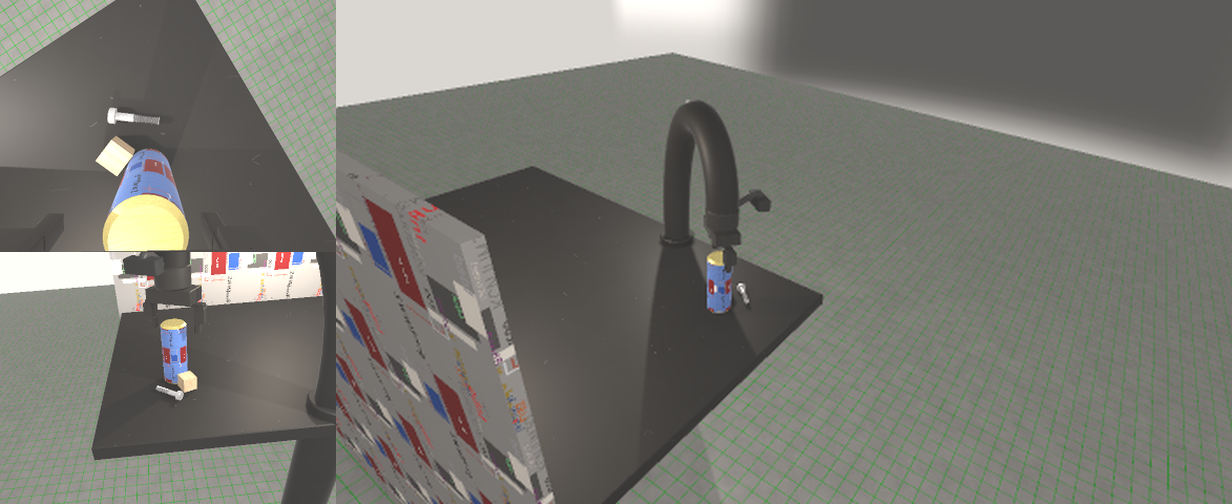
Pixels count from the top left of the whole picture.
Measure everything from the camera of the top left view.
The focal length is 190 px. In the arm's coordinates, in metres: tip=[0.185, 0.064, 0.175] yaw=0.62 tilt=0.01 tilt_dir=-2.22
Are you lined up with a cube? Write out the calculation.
Cube: pixel (116, 155)
Going straight down, the gripper lands at: (142, 165)
Gap right in the picture ~ -0.027 m
Gap up in the picture ~ 0.018 m
Picture right, in the arm's axes = (cos(yaw), sin(yaw)) = (cos(0.62), sin(0.62)) = (0.814, 0.581)
Picture up, in the arm's axes = (-sin(yaw), cos(yaw)) = (-0.581, 0.814)
Move = gap right * picture right + gap up * picture up = -0.027 * (0.814, 0.581) + 0.018 * (-0.581, 0.814) = (-0.032, -0.001) m
New position = tip + move = (0.185, 0.064) + (-0.032, -0.001) = (0.153, 0.063) m
Distance to move = sqrt((-0.032)**2 + (-0.001)**2) = 0.032 m
Lined up (within 0.02 m)? 0.032 >= 0.02, so no
